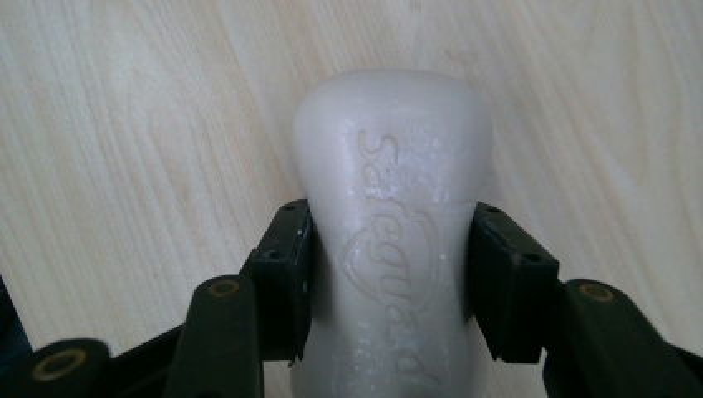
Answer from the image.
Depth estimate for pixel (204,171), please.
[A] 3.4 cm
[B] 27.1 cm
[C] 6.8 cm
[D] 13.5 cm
D
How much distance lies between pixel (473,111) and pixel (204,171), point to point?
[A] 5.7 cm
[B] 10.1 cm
B
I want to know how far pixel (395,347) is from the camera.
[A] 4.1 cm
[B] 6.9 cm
B
